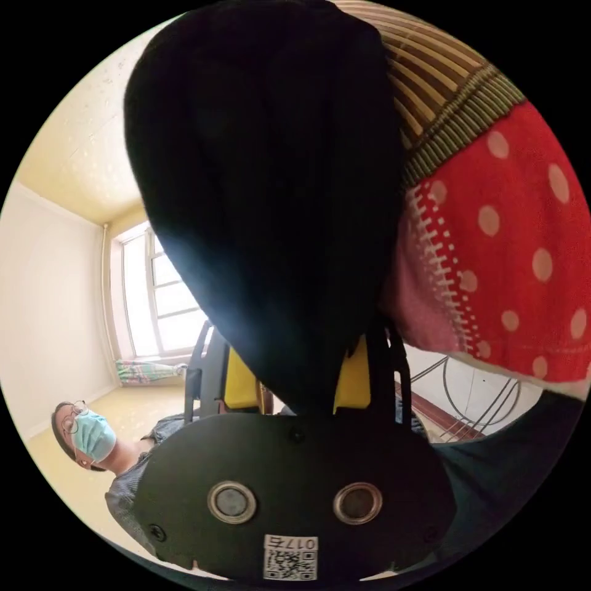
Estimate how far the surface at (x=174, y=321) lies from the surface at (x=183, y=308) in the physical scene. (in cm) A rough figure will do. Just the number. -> 28
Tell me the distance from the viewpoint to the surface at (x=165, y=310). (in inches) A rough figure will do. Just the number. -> 92
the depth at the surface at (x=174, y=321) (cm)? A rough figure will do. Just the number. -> 234
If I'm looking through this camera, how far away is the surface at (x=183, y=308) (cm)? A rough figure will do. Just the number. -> 236
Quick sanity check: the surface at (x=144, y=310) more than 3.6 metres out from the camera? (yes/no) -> No
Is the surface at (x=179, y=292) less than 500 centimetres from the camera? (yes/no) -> Yes
